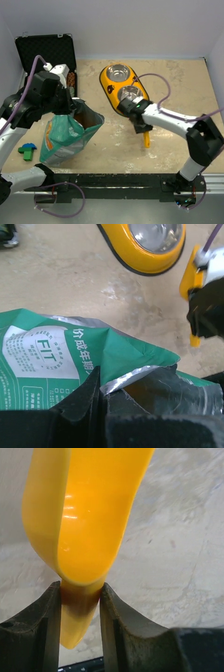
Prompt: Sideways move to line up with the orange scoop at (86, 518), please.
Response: 0.4 centimeters right.

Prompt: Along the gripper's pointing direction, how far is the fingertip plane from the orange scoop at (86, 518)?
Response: 2.9 centimeters.

